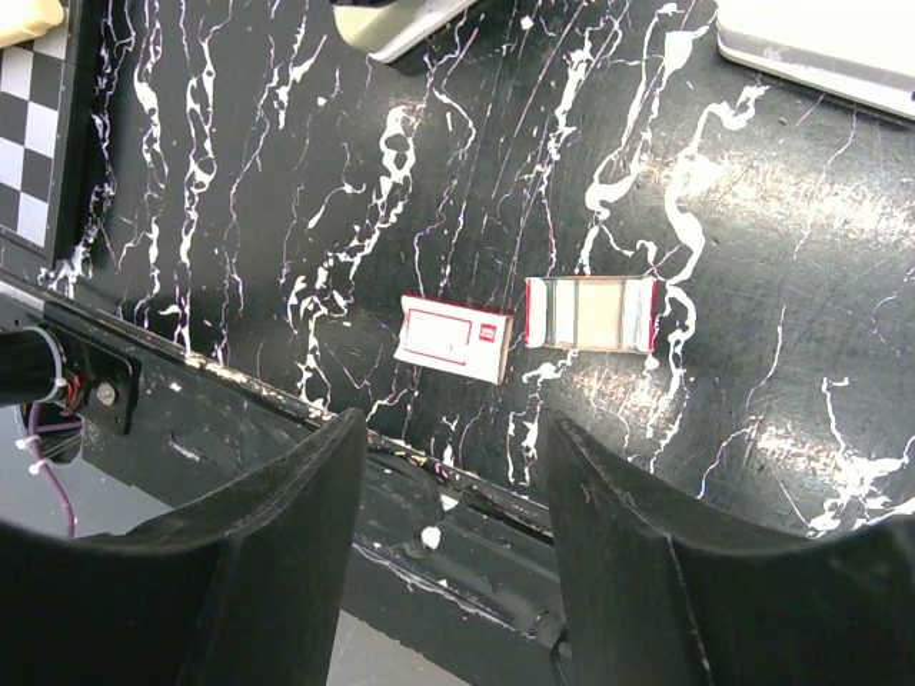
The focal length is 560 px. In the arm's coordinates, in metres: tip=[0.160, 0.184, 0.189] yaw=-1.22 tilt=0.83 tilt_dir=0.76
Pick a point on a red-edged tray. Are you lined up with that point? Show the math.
Red-edged tray: at (601, 315)
Spot straight below the gripper: (583, 350)
Error right in the picture ≈ 0.009 m
Error up in the picture ≈ 0.019 m
Picture right, in the arm's axes = (cos(yaw), sin(yaw)) = (cos(-1.22), sin(-1.22)) = (0.344, -0.939)
Picture up, in the arm's axes = (-sin(yaw), cos(yaw)) = (0.939, 0.344)
Move = error right * picture right + error up * picture up = 0.009 * (0.344, -0.939) + 0.019 * (0.939, 0.344) = (0.021, -0.002) m
Target = tip + move = (0.160, 0.184) + (0.021, -0.002) = (0.181, 0.182) m
Length of the move = sqrt(0.021^2 + (-0.002)^2) = 0.021 m
Lined up (within 0.02 m)? 0.021 >= 0.02, so no
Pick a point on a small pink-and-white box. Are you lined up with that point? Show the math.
Small pink-and-white box: at (455, 339)
Spot straight below the gripper: (583, 350)
Error right in the picture ≈ -0.073 m
Error up in the picture ≈ 0.003 m
Picture right, in the arm's axes = (cos(yaw), sin(yaw)) = (cos(-1.22), sin(-1.22)) = (0.344, -0.939)
Picture up, in the arm's axes = (-sin(yaw), cos(yaw)) = (0.939, 0.344)
Move = error right * picture right + error up * picture up = -0.073 * (0.344, -0.939) + 0.003 * (0.939, 0.344) = (-0.022, 0.070) m
Target = tip + move = (0.160, 0.184) + (-0.022, 0.070) = (0.138, 0.254) m
Length of the move = sqrt((-0.022)^2 + 0.070^2) = 0.073 m
Lined up (within 0.02 m)? 0.073 >= 0.02, so no
